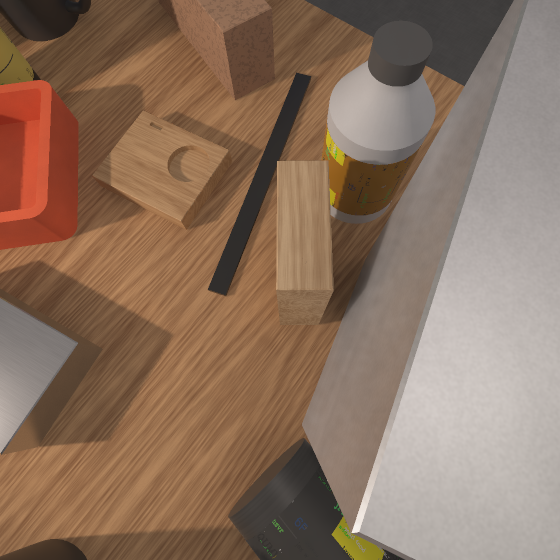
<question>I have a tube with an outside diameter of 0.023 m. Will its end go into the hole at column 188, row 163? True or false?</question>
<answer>True</answer>
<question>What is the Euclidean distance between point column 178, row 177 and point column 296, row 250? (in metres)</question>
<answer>0.170 m</answer>
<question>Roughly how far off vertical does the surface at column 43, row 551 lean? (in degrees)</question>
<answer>7 deg</answer>
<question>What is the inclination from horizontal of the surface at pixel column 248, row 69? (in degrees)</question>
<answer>90 deg</answer>
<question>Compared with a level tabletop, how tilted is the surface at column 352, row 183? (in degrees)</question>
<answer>90 deg</answer>
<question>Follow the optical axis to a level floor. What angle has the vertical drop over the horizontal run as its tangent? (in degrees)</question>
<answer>73 deg</answer>
